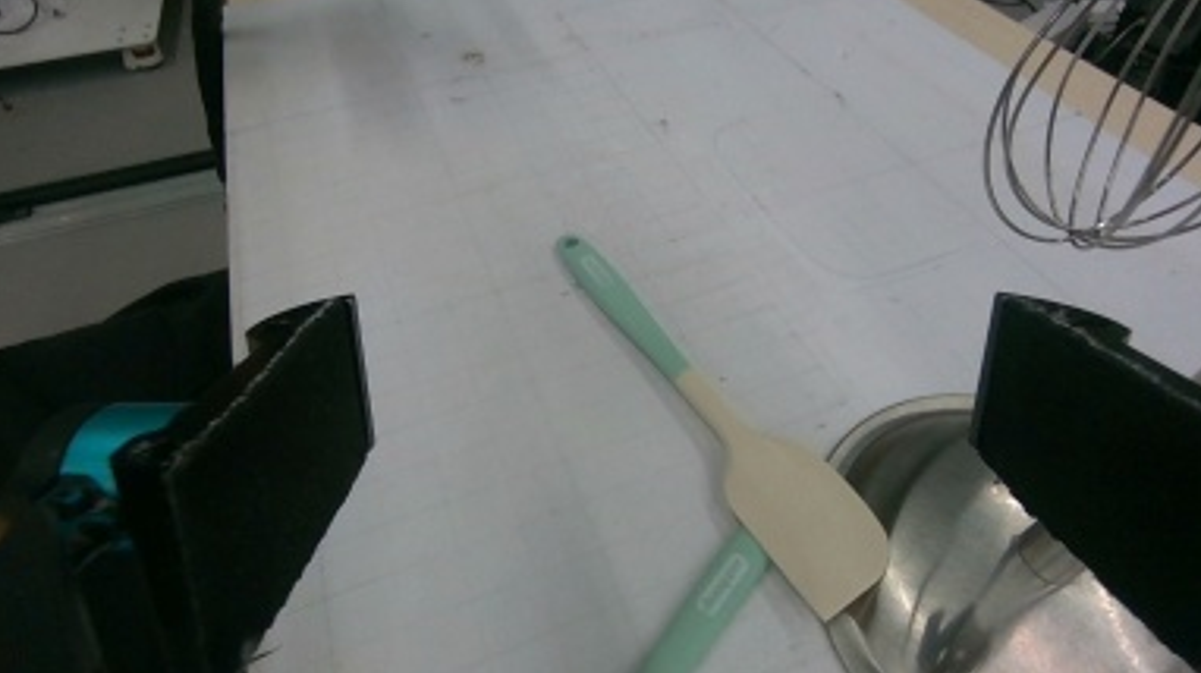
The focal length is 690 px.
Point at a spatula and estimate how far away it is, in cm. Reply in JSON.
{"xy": [800, 507], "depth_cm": 24.3}
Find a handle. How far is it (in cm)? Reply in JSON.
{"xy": [598, 278], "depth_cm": 32.6}
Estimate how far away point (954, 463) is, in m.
0.261
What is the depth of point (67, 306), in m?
1.187
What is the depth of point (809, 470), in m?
0.253
